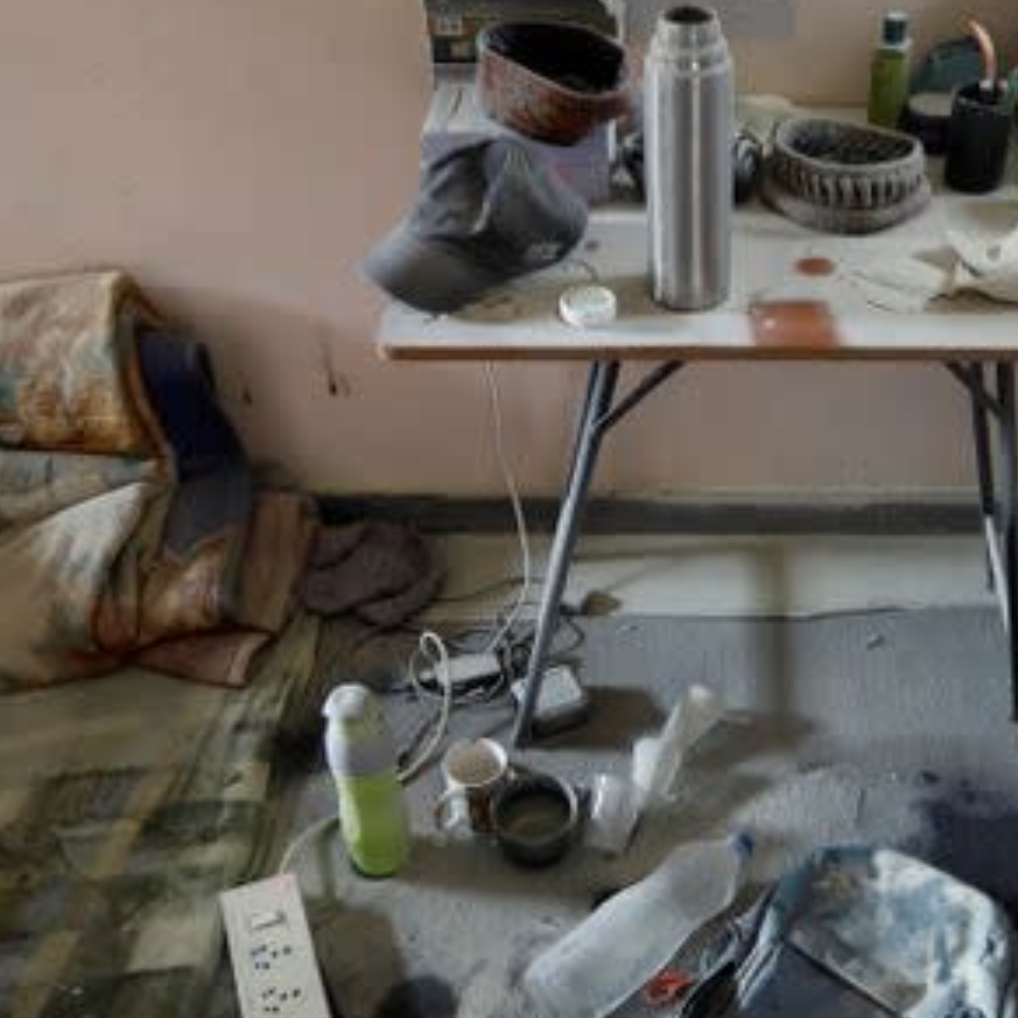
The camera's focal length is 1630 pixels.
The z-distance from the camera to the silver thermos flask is 1.44 m.
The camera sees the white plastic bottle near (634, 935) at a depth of 1.70 m.
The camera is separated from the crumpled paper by 1.54 m.
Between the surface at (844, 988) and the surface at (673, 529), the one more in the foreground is the surface at (844, 988).
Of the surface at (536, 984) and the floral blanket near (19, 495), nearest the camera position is the surface at (536, 984).
